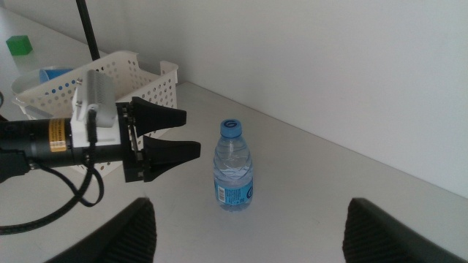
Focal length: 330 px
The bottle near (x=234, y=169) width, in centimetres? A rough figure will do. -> 6
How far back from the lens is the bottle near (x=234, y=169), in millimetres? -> 499
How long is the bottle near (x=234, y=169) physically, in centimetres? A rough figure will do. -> 14
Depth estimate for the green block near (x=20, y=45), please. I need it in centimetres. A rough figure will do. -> 106
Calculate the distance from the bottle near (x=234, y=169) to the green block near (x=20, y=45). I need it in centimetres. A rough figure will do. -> 95
